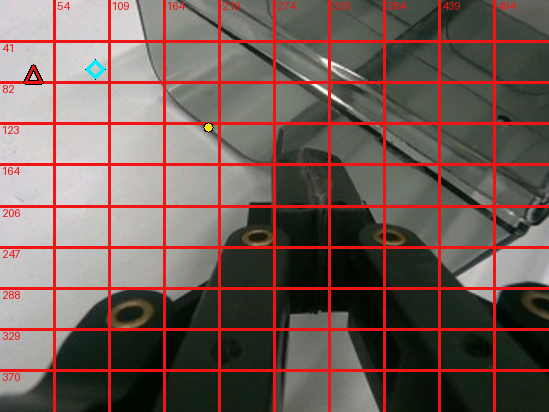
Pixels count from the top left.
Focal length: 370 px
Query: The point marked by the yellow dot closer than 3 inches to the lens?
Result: No
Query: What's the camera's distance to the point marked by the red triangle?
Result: 5.5 inches
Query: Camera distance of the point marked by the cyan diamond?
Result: 5.7 inches
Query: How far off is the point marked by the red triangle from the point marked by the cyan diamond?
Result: 0.8 inches
